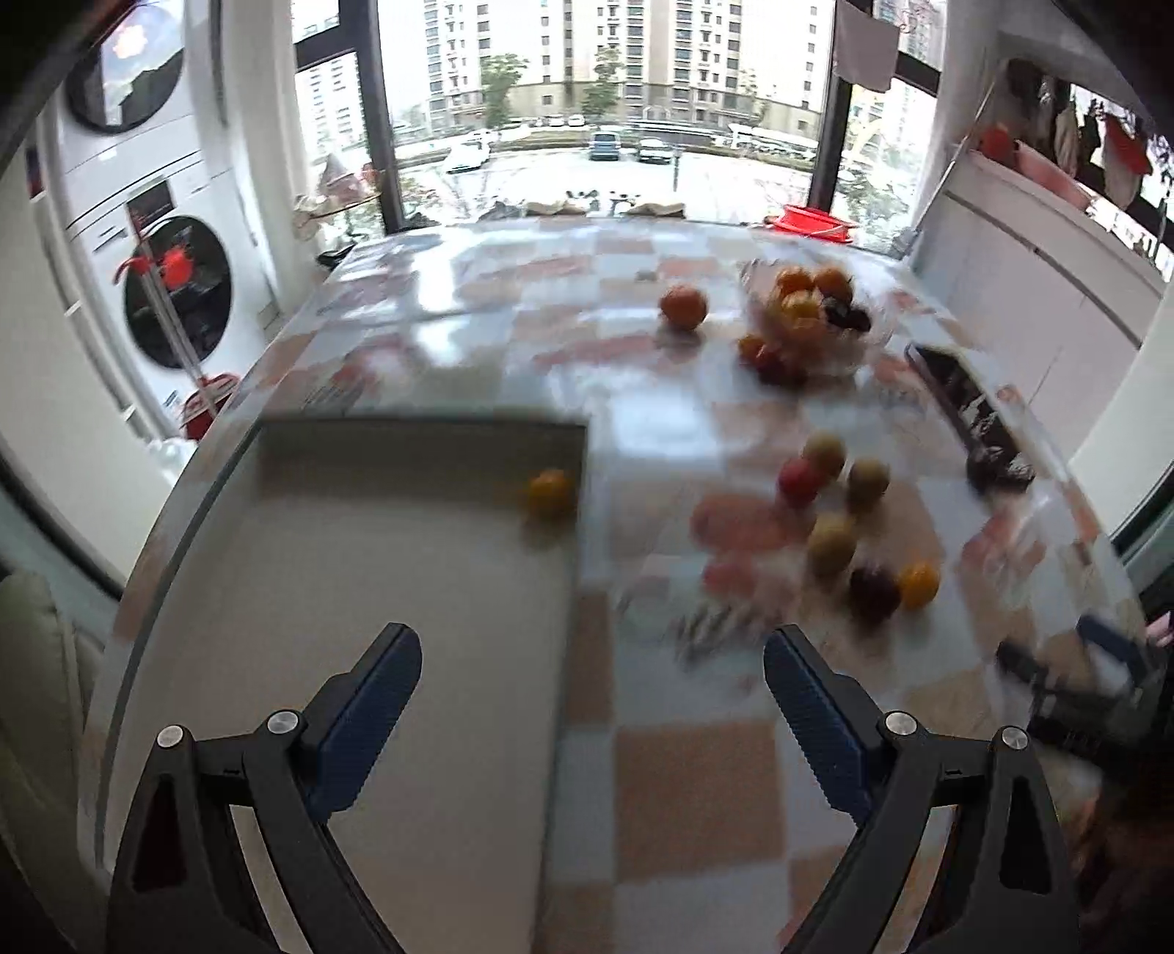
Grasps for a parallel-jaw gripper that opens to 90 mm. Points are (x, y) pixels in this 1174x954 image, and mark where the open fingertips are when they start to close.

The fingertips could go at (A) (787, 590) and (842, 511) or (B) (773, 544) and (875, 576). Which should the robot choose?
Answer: A

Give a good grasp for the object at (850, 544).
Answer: [[807, 512], [836, 597]]

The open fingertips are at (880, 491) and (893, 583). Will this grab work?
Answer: No

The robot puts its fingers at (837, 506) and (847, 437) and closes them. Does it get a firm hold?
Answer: No

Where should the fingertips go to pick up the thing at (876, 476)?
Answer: [[858, 453], [867, 529]]

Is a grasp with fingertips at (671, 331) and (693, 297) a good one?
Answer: Yes

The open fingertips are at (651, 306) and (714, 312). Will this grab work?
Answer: Yes

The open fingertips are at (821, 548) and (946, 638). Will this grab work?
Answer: No

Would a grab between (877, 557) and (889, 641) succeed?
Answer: Yes

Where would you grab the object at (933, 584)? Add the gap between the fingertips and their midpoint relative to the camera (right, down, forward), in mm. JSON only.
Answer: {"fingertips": [[889, 548], [890, 649]], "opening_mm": 57, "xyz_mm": [146, 45, 181]}

